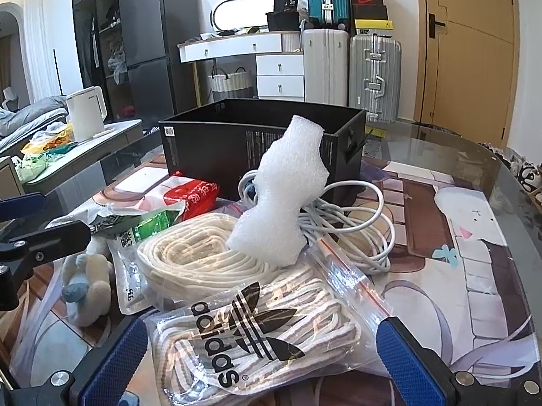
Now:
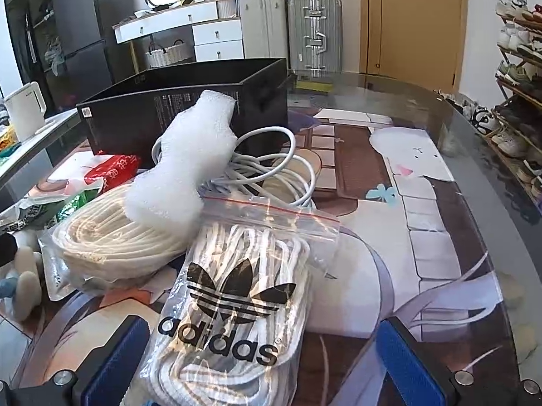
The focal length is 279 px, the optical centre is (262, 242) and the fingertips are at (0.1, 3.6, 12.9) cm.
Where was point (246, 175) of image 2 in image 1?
[331, 222]
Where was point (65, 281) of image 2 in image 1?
[141, 297]
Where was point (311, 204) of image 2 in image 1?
[386, 259]
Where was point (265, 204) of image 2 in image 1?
[349, 255]
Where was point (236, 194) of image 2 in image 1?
[320, 240]
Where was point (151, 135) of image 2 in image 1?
[234, 167]
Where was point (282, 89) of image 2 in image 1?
[362, 142]
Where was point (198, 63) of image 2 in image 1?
[275, 99]
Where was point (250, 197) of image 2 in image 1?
[334, 246]
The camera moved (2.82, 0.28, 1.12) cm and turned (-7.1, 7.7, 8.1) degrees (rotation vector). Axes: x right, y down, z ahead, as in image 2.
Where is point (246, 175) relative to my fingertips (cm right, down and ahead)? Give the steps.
Match in image 1: (331, 222)
Lens distortion: small
Corrected for the turn = (331, 222) rotated by (7.1, -7.7, -8.1) degrees = (287, 181)
Disparity in x = 287 - 246 = 41 px
Pixels from centre = 287 - 262 = 25 px
Depth = (focal length * move right - pixels from centre * move ahead) / disparity = (279 * 2.82 - 25 * 1.12) / 41 = (786.78 - 28) / 41 = 758.78 / 41 = 18.5 cm
Right of the camera: about -1.1 cm
Down from the camera: about -4.6 cm
Offset = (right, down, depth) - fingertips = (-1.1, -4.6, 18.5) - (0.1, 3.6, 12.9) = (-1.2, -8.2, 5.6) cm
Between the fingers? no
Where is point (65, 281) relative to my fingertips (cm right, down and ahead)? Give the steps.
Match in image 1: (141, 297)
Lens distortion: too large to triangulate
Depth: about 13.7 cm
Right of the camera: about -11.9 cm
Down from the camera: about 2.4 cm
Offset = (right, down, depth) - fingertips = (-11.9, 2.4, 13.7) - (0.1, 3.6, 12.9) = (-12.0, -1.2, 0.8) cm
Between the fingers? no
